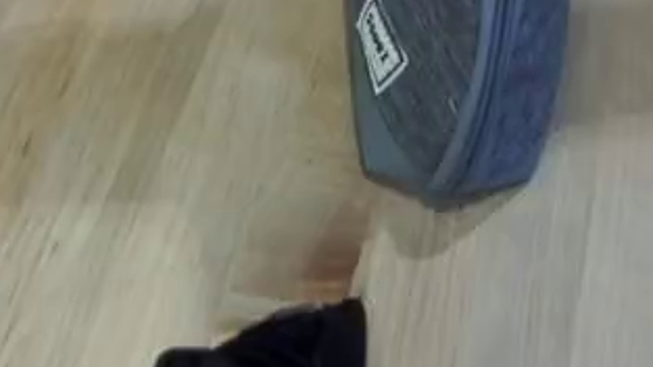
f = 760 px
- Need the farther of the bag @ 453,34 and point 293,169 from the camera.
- Point 293,169 is the farther one.
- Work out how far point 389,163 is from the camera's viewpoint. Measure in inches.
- I'd say 12.3 in.
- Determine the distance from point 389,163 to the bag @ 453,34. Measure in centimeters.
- About 6.2 cm apart.
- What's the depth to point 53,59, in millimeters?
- I'd estimate 349 mm.
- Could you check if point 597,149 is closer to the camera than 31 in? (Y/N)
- Y
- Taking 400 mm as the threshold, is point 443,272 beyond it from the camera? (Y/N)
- N
